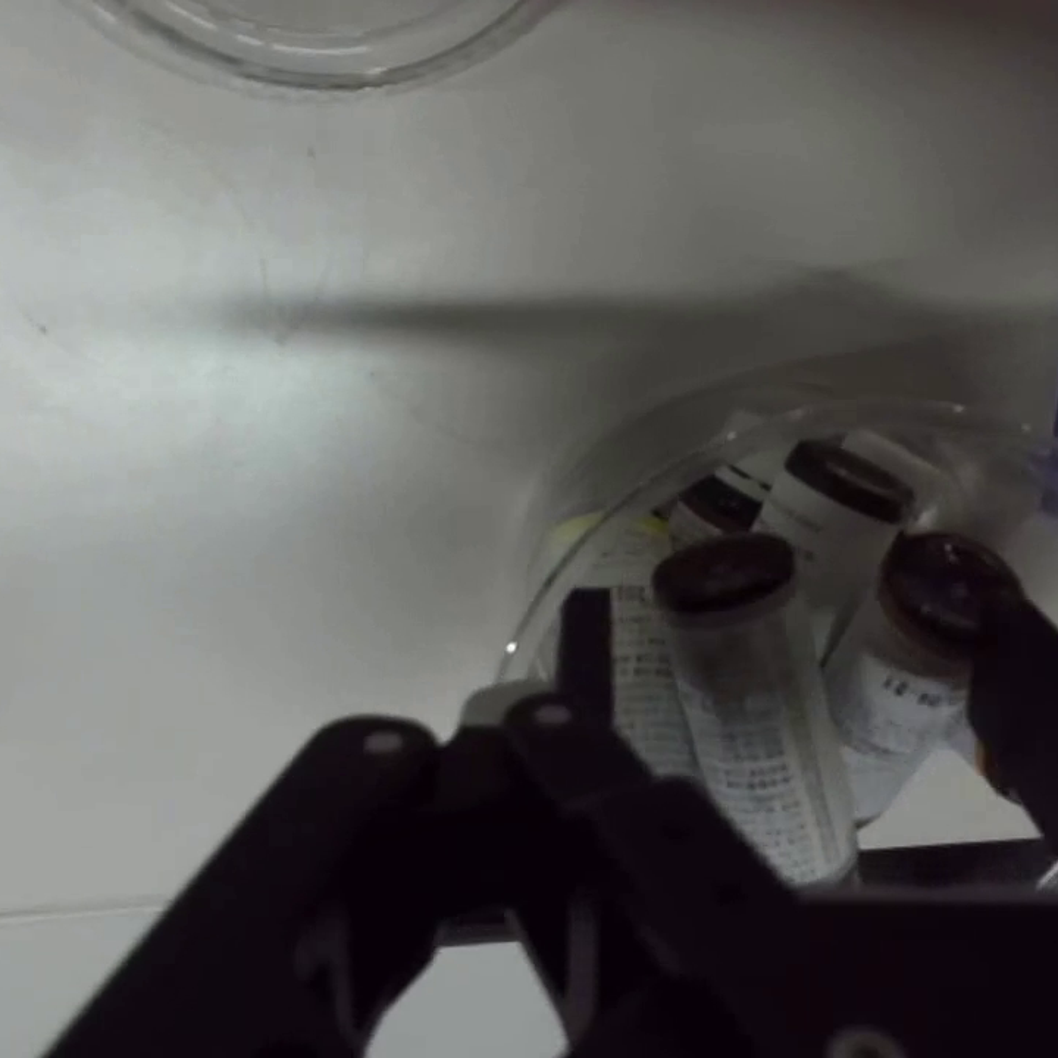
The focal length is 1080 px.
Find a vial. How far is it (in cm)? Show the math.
Position in the image: (745, 659)
Opposite edges: (689, 730), (825, 698)
Size in the image = sqrt((825 - 689)^2 + (730 - 698)^2) = 140 px
True size: about 2.5 cm
Distance from the camera = focal length * true size / size in the image = 1080 * 2.5 / 140 = 19.3 cm
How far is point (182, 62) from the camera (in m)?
0.20
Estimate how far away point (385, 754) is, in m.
0.11
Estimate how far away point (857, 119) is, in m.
0.21
